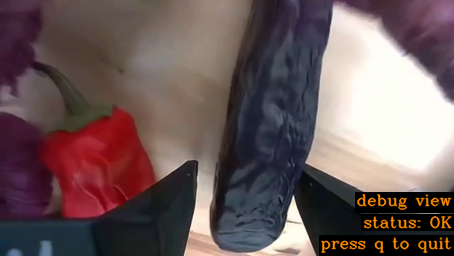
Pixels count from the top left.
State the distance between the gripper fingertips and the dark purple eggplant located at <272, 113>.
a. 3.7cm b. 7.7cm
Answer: a. 3.7cm
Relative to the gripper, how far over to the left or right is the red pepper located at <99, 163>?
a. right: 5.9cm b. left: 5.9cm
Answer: b. left: 5.9cm
